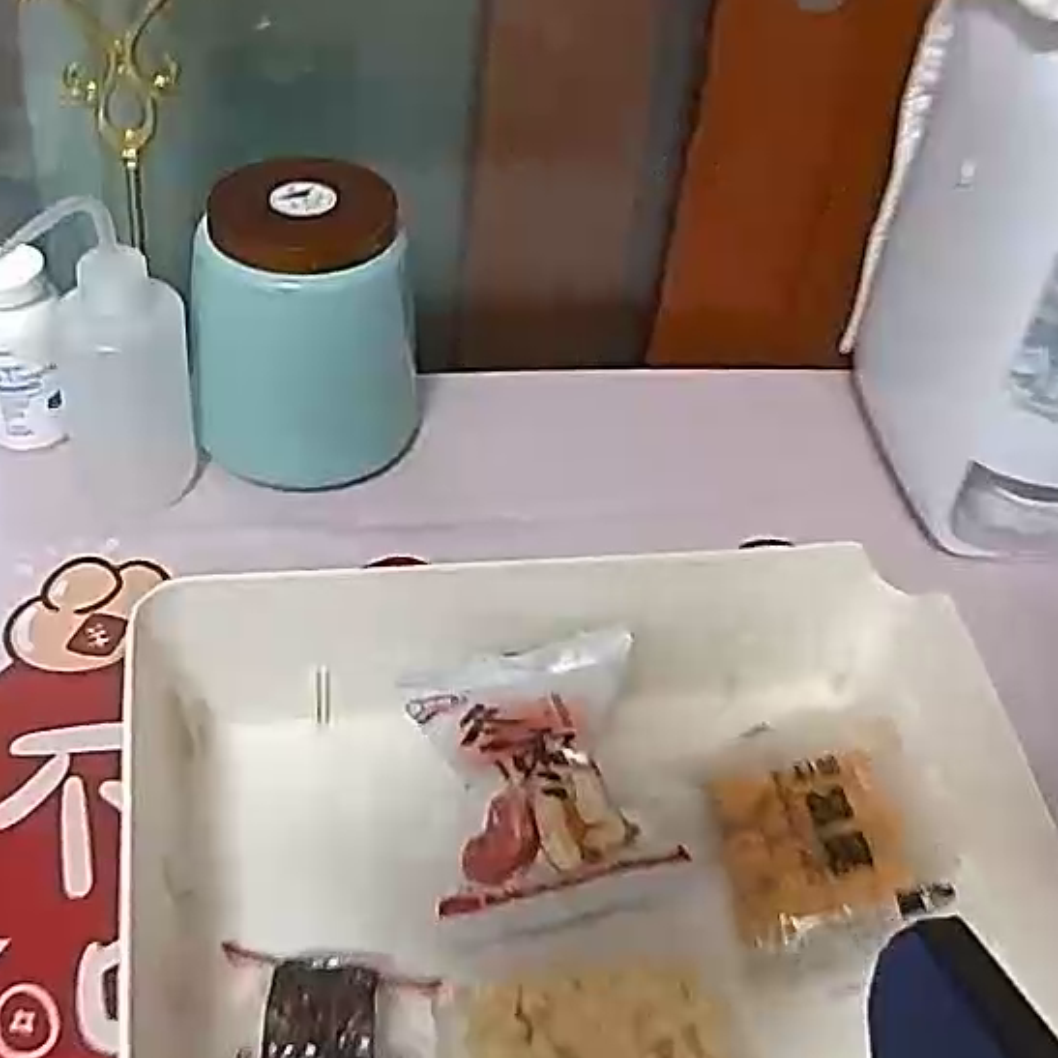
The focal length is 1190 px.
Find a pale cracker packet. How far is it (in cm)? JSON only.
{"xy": [592, 1053], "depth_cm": 36.9}
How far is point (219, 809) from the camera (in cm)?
46.1
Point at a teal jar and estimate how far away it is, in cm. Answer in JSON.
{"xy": [302, 337], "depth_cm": 51.7}
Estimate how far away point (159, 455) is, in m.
0.559
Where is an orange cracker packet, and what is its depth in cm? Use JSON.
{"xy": [815, 840], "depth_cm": 40.8}
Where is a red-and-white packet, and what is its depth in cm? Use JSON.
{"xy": [544, 792], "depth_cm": 41.5}
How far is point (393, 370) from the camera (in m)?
0.554
